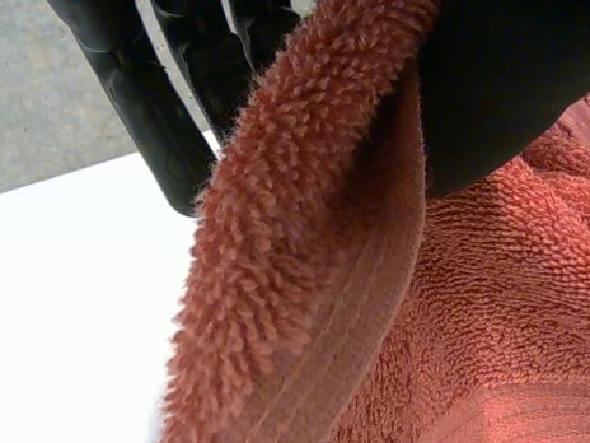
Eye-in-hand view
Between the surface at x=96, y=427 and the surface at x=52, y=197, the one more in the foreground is the surface at x=96, y=427.
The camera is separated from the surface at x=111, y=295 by 365 millimeters.
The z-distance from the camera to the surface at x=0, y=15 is 590 millimeters.
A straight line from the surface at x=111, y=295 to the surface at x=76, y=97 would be 382 millimeters long.
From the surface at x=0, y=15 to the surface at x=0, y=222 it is 241 millimeters.
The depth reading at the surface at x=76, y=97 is 647 millimeters.
